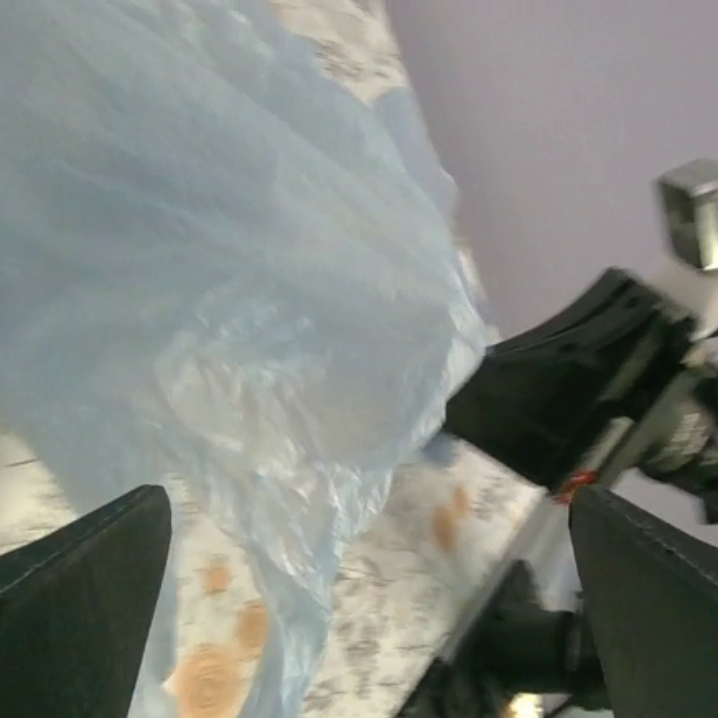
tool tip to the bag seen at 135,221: 189 millimetres
